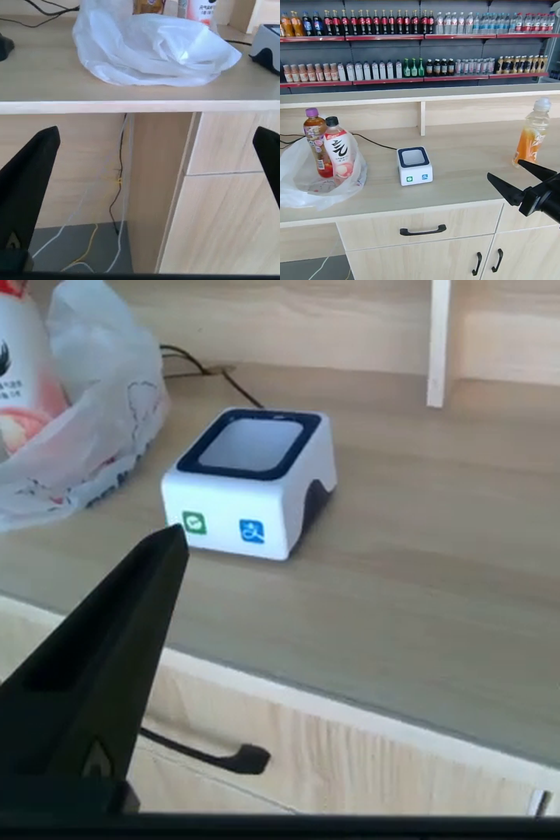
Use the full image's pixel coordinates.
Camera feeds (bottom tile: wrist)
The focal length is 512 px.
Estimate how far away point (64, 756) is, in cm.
6.7
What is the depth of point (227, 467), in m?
0.352
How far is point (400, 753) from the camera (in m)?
0.268
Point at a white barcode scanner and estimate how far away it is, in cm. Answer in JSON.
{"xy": [249, 483], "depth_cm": 33.5}
